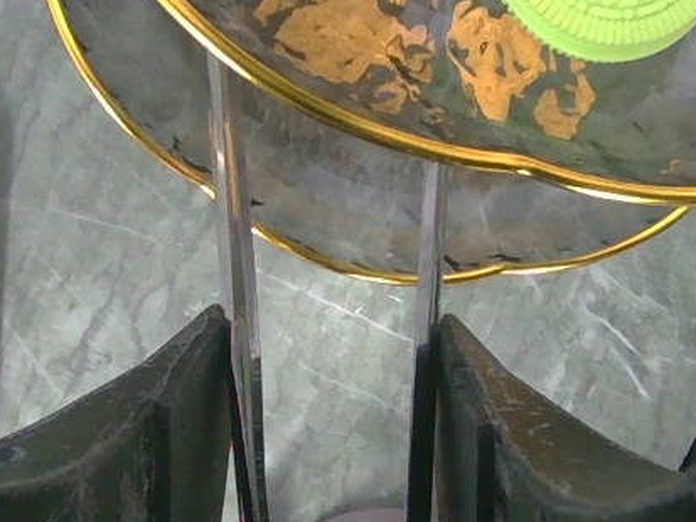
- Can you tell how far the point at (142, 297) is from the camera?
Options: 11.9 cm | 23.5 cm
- 23.5 cm
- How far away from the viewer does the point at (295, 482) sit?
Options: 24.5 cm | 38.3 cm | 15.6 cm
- 24.5 cm
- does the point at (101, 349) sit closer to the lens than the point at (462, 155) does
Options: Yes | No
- No
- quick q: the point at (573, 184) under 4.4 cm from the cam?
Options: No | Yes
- No
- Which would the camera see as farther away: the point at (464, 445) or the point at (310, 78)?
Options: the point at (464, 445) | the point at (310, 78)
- the point at (310, 78)
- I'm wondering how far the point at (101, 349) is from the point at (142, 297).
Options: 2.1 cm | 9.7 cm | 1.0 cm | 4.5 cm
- 2.1 cm
